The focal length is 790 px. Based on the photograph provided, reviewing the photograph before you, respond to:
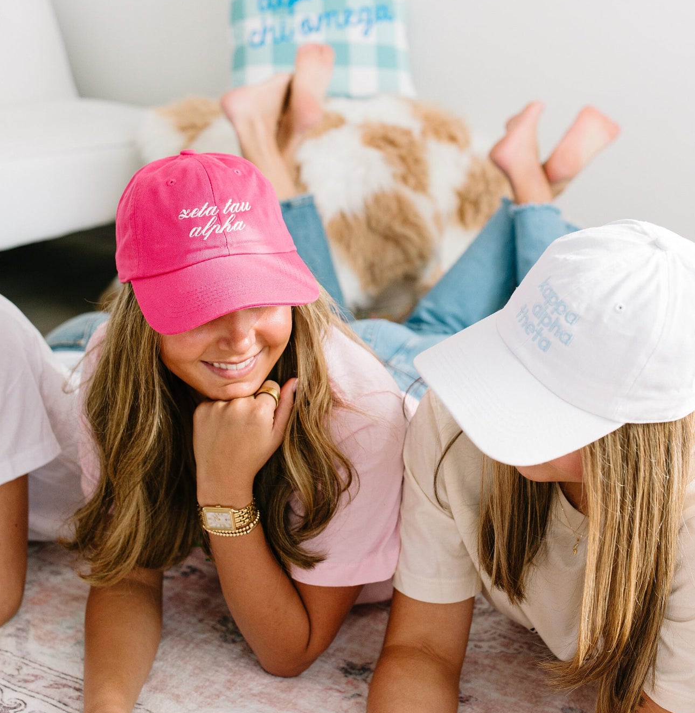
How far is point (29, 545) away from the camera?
117 centimetres

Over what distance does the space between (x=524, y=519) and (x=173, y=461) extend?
0.41 meters

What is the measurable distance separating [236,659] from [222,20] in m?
1.64

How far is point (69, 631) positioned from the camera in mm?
988

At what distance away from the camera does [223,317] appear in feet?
2.46

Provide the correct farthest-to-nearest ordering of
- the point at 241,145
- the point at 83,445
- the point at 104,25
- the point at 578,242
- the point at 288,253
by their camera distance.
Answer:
the point at 104,25 > the point at 241,145 > the point at 83,445 > the point at 288,253 > the point at 578,242

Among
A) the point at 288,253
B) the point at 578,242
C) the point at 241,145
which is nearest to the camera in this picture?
the point at 578,242

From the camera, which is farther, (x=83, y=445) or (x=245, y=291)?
(x=83, y=445)

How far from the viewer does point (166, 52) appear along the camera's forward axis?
2123mm

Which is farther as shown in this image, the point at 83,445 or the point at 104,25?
the point at 104,25

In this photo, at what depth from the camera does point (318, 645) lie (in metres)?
0.89

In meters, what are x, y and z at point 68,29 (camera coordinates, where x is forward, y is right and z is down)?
(2.21, -0.77, -0.91)

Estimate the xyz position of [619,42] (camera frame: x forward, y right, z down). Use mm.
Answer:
(1623, 564, -651)

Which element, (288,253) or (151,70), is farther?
(151,70)

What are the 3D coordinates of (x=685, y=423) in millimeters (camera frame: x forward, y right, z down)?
(630, 274, 54)

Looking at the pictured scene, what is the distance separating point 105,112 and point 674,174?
1.30 meters

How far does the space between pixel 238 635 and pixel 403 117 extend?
1.02 m

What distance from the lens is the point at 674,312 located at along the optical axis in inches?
22.8

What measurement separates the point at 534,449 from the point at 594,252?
165mm

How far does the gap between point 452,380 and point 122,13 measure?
1863mm

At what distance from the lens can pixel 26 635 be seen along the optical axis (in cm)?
98

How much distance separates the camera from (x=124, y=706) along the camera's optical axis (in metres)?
0.82

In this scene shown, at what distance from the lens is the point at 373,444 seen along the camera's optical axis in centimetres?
83
